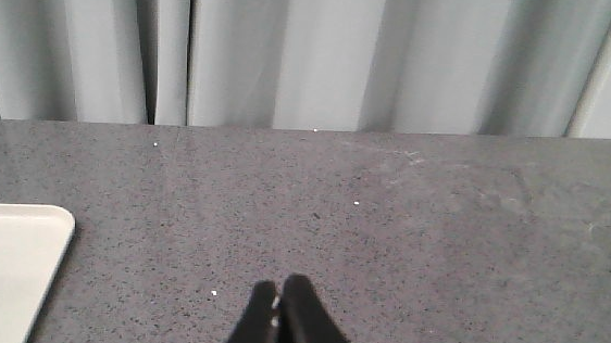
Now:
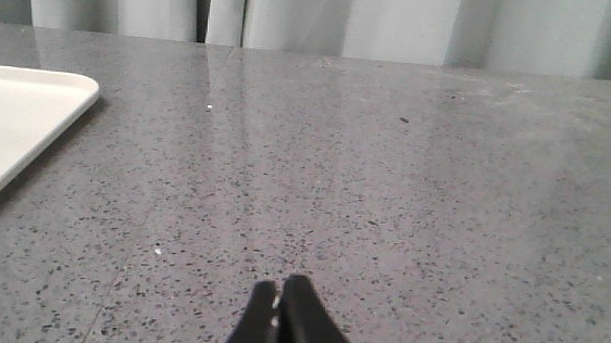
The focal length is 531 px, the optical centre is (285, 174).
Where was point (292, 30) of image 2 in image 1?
[229, 109]
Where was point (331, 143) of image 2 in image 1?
[258, 254]
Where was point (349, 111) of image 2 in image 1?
[275, 208]
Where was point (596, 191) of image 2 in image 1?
[445, 285]
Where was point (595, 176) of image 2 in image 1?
[448, 267]
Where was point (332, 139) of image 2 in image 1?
[259, 248]
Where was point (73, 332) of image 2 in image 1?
out of view
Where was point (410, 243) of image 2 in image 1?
out of view
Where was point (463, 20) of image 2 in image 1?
[370, 96]
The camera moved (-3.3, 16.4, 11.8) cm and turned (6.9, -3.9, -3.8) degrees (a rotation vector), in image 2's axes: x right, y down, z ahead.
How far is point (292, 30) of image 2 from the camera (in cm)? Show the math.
Same point in image 1: (229, 109)
Lens distortion: small
Corrected for the turn = (229, 109) rotated by (-6.9, 3.9, 3.8) degrees = (268, 171)
Shift in y = 171 - 30 = 141 px
Pixels from centre = 171 - 174 = -3 px
Depth = (focal length * move down - pixels from centre * move ahead) / shift = (531 * 16.4 - (-3) * 11.8) / 141 = (8708.4 - (-35.4)) / 141 = 8743.8 / 141 = 62.0 cm
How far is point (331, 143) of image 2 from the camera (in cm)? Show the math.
Same point in image 1: (258, 254)
Lens distortion: small
Corrected for the turn = (258, 254) rotated by (-6.9, 3.9, 3.8) degrees = (286, 320)
Shift in y = 320 - 143 = 177 px
Pixels from centre = 320 - 174 = 146 px
Depth = (focal length * move down - pixels from centre * move ahead) / shift = (531 * 16.4 - 146 * 11.8) / 177 = (8708.4 - 1722.8) / 177 = 6985.6 / 177 = 39.5 cm
